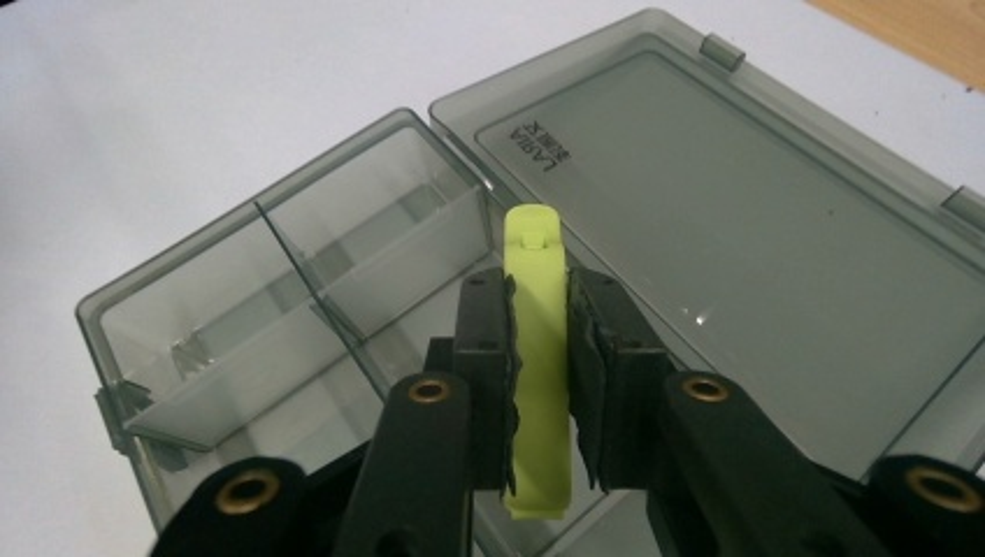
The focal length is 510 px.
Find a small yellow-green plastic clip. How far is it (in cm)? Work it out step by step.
Position in the image: (530, 247)
Opposite edges: (537, 205), (537, 518)
Size in the image = 518 - 205 = 313 px
True size ≈ 6.0 cm
Distance from the camera = focal length * true size / size in the image = 510 * 6.0 / 313 = 9.8 cm
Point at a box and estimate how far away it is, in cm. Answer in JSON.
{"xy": [791, 249], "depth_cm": 18.8}
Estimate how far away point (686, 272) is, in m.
0.187
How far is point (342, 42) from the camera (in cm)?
27.4
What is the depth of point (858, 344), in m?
0.170
